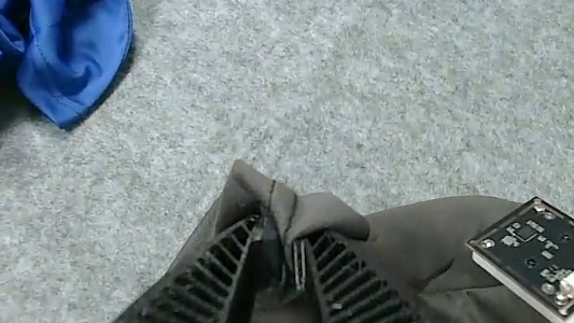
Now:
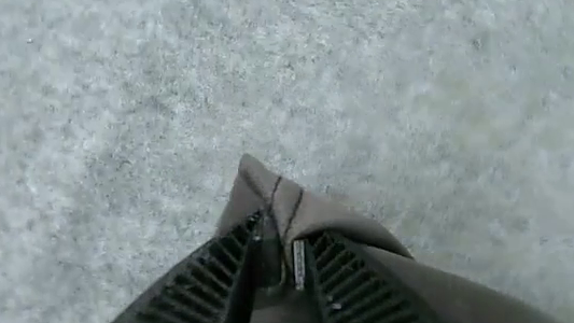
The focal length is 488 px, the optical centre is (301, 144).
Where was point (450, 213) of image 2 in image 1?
[560, 110]
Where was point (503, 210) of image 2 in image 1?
out of view
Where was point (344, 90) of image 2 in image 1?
[494, 24]
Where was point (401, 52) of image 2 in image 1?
[537, 8]
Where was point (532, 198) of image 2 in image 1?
out of view
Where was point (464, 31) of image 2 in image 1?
out of view
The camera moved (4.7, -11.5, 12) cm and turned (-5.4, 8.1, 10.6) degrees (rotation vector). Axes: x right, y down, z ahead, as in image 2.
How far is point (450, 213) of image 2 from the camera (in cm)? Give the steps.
Same point in image 1: (560, 110)
Lens distortion: small
Corrected for the turn = (560, 110) rotated by (5.4, -8.1, -10.6) degrees = (467, 28)
Parallax in y = 28 - 213 = -185 px
Pixels from centre = 28 - 144 = -116 px
Depth = (focal length × move down - pixels from centre × move ahead) / parallax = (488 × (-11.5) - (-116) × 12) / (-185) = (-5612 - (-1392)) / (-185) = -4220 / (-185) = 22.8 cm
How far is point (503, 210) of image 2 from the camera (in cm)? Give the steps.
Same point in image 1: out of view, so can't triangulate
Estimated depth ≈ 23.5 cm
